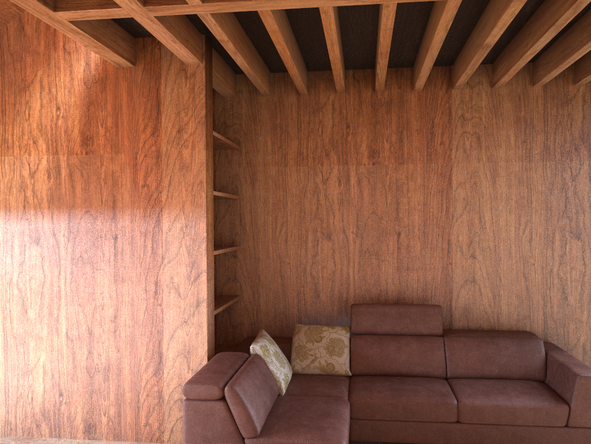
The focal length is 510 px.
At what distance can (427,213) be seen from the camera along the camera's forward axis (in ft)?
12.3

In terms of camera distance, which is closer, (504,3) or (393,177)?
(504,3)

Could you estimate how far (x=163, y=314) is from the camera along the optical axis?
311 cm

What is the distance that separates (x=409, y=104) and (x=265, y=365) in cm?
211

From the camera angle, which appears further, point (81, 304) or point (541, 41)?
point (81, 304)

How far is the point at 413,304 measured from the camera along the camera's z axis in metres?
3.59

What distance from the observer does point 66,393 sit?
10.5 feet

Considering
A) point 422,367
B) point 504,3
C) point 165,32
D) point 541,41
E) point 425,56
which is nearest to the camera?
point 504,3

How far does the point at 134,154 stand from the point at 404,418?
2.25m

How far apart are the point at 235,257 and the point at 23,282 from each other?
4.69ft

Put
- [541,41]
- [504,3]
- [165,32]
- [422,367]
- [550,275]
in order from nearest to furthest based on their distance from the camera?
[504,3] → [165,32] → [541,41] → [422,367] → [550,275]

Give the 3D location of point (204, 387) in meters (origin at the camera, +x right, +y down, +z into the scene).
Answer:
(-0.49, 0.79, 2.50)

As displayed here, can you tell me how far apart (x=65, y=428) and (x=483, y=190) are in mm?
3211

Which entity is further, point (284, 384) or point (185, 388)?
point (284, 384)

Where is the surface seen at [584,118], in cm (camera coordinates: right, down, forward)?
(199, -75, 361)

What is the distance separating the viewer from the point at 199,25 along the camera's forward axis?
9.57 feet

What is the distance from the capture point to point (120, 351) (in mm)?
3144

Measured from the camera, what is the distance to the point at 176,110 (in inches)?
122

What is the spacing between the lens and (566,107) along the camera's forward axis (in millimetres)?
3627

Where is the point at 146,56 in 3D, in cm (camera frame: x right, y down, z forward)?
(-95, -102, 311)

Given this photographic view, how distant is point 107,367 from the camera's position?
10.4ft

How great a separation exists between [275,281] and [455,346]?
1371 millimetres

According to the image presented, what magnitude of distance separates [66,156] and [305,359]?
6.60 feet
